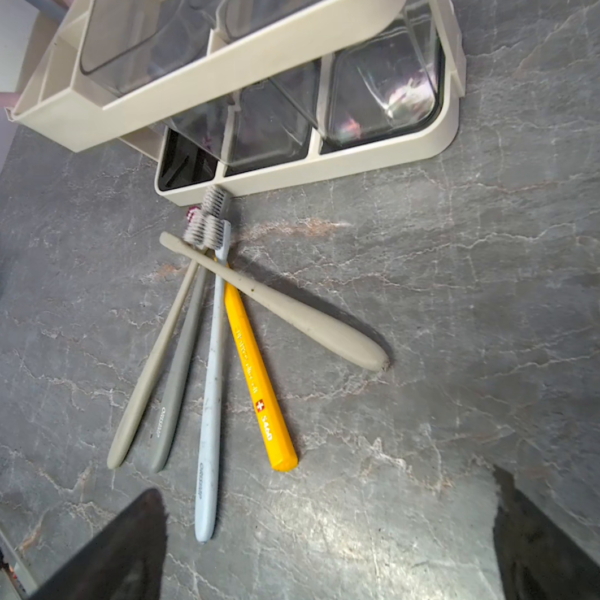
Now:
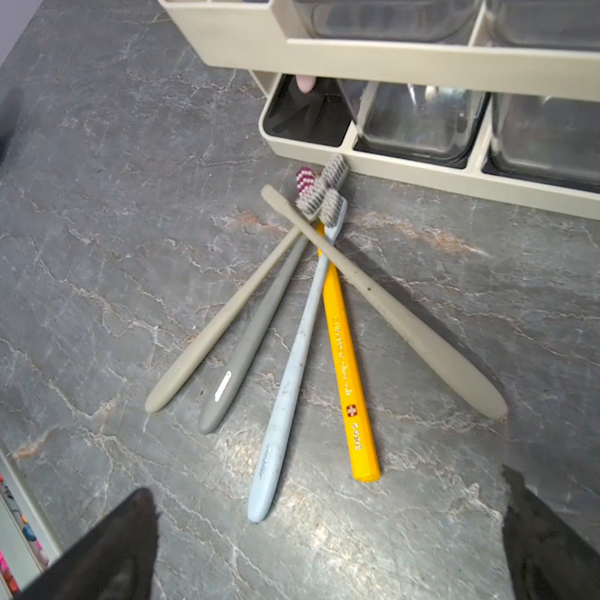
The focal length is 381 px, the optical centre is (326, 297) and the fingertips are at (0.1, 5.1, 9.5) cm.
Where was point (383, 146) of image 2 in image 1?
[244, 165]
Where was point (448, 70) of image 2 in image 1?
[209, 79]
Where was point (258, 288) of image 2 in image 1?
[176, 325]
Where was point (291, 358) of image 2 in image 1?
[207, 376]
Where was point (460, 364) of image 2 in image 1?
[340, 330]
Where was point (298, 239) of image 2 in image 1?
[197, 270]
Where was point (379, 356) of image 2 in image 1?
[281, 349]
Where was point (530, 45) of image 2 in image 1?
[247, 33]
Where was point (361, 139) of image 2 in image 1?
[228, 166]
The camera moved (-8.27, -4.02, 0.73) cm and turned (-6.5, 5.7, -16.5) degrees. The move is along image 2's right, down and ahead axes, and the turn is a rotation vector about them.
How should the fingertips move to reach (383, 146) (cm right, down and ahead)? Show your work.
In image 1: (244, 165)
Lens distortion: small
Without the rotation = (244, 165) rotated by (6.5, -5.7, 16.5) degrees = (249, 86)
Shift in x = 249 - 383 = -134 px
Pixels from centre = 249 - 326 = -77 px
Depth = (focal length * move right - pixels from centre * move ahead) / shift = (381 * (-8.27) - (-77) * 0.73) / (-134) = (-3150.87 - (-56.21)) / (-134) = -3094.66 / (-134) = 23.1 cm
Right of the camera: about 3.5 cm
Down from the camera: about -8.5 cm
From the fingertips = (right, down, depth) - fingertips = (3.5, -8.5, 23.1) - (0.1, 5.1, 9.5) = (3.4, -13.6, 13.6) cm
If I closed now, would that point be between the fingertips? no
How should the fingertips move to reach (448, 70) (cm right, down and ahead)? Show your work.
In image 1: (209, 79)
Lens distortion: small
Without the rotation = (209, 79) rotated by (6.5, -5.7, 16.5) degrees = (237, -24)
Shift in x = 237 - 448 = -211 px
Pixels from centre = 237 - 326 = -89 px
Depth = (focal length * move right - pixels from centre * move ahead) / shift = (381 * (-8.27) - (-89) * 0.73) / (-211) = (-3150.87 - (-64.97)) / (-211) = -3085.9 / (-211) = 14.6 cm
Right of the camera: about 4.7 cm
Down from the camera: about -8.1 cm
From the fingertips = (right, down, depth) - fingertips = (4.7, -8.1, 14.6) - (0.1, 5.1, 9.5) = (4.6, -13.2, 5.1) cm
If I closed now, would that point be between the fingertips? no
